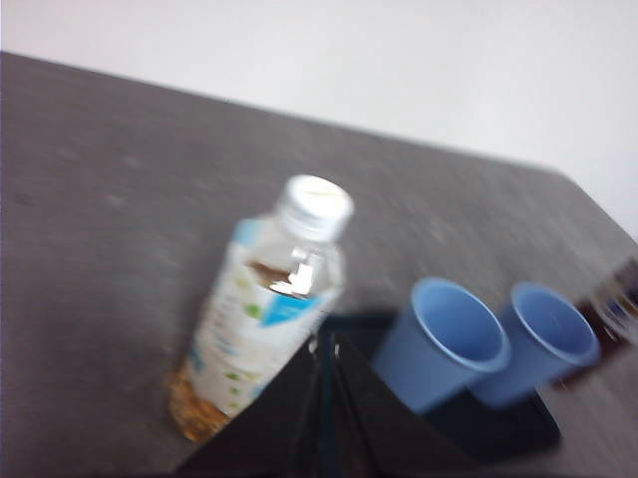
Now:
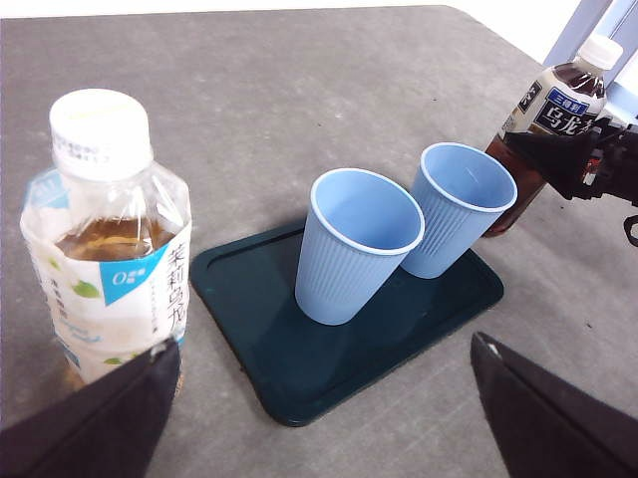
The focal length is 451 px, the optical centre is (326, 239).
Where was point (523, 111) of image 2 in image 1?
[617, 281]
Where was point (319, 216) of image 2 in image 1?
[416, 312]
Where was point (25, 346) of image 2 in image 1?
[148, 344]
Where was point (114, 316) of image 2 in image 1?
[257, 338]
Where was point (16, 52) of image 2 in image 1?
[202, 120]
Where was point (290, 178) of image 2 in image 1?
[384, 277]
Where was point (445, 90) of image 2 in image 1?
[540, 241]
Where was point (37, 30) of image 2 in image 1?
[221, 107]
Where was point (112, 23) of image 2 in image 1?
[276, 117]
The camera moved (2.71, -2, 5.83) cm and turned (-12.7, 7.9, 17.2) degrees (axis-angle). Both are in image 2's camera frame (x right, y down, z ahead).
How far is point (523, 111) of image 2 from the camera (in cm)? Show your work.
Same point in image 1: (617, 281)
Lens distortion: small
Corrected for the turn = (617, 281) rotated by (12.7, -7.9, -17.2) degrees = (527, 108)
Parallax in x = 527 - 523 = 4 px, too small to triangulate
Estimated depth ≈ 42.0 cm
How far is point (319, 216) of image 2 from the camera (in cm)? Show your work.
Same point in image 1: (416, 312)
Lens distortion: small
Corrected for the turn = (416, 312) rotated by (12.7, -7.9, -17.2) degrees = (355, 192)
Parallax in x = 355 - 319 = 36 px
Pixels from centre = 355 - 326 = 29 px
Depth = (focal length × move right - pixels from centre × move ahead) / parallax = (451 × 2.71 - 29 × 5.83) / 36 = (1222.21 - 169.07) / 36 = 1053.14 / 36 = 29.3 cm
